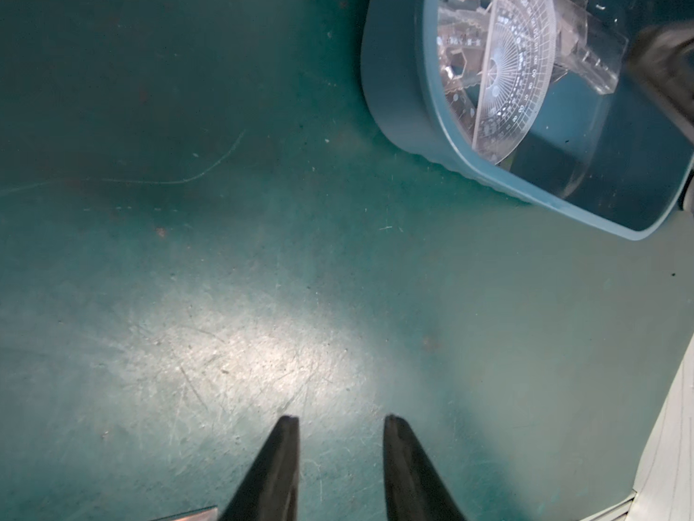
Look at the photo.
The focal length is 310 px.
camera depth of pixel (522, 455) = 35.3 cm
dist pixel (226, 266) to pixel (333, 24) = 11.9 cm
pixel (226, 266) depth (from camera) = 15.2 cm
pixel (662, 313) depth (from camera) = 44.7 cm
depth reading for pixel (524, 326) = 28.9 cm
